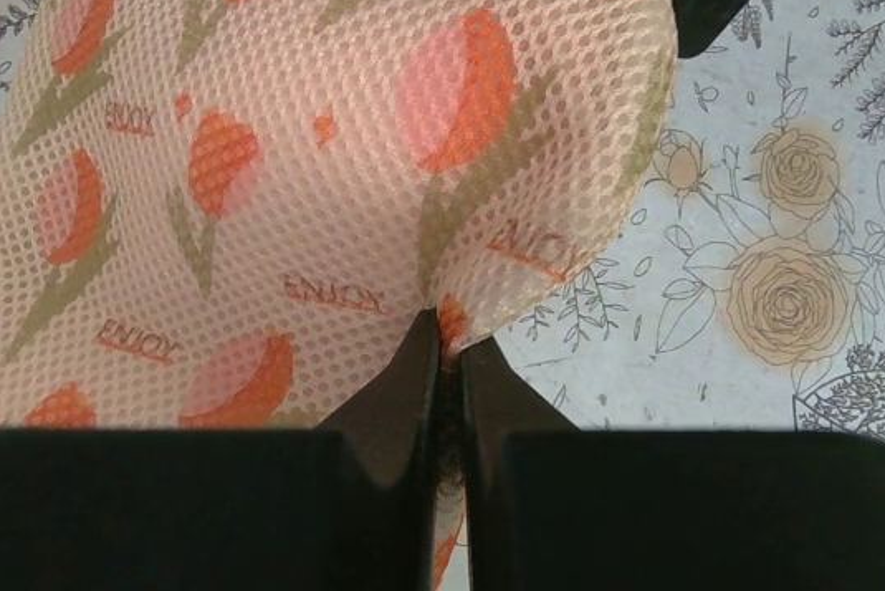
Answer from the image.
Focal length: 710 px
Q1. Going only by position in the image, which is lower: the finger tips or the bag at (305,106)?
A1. The finger tips

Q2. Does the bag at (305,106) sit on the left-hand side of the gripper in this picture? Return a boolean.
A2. True

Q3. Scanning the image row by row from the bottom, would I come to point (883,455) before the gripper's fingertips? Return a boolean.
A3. True

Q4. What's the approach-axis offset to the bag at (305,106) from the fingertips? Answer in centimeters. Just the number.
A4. 2.7

